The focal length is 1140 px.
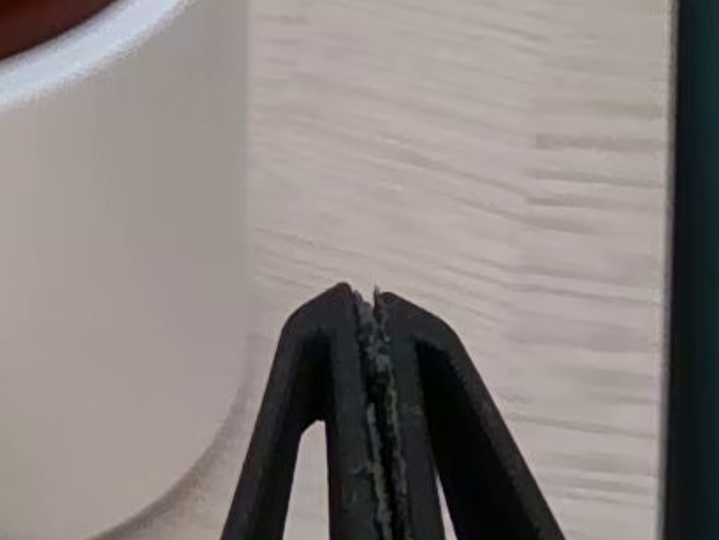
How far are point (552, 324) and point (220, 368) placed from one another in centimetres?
17.4

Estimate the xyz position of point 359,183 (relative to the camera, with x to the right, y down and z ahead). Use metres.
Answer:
(-0.001, -0.042, 0.579)

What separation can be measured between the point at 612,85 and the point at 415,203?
0.140m

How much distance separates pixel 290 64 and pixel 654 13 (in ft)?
0.695

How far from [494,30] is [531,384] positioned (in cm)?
23.4

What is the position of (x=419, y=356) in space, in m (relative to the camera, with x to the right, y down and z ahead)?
(0.006, 0.009, 0.120)

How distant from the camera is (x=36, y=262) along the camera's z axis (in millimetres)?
306

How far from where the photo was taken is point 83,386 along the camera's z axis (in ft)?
1.170

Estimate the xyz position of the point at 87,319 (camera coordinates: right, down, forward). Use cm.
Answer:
(-8.1, 1.4, 33.4)

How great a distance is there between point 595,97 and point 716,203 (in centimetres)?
42.8

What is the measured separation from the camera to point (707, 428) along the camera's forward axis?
34.83 inches

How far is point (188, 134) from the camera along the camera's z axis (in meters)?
0.322

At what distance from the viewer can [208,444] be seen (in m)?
0.475

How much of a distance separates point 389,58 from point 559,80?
92mm

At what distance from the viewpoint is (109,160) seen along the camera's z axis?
0.298 metres

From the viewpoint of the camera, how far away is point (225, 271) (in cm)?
39.7

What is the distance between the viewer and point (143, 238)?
33.0 cm

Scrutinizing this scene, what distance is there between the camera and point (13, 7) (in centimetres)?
26.3
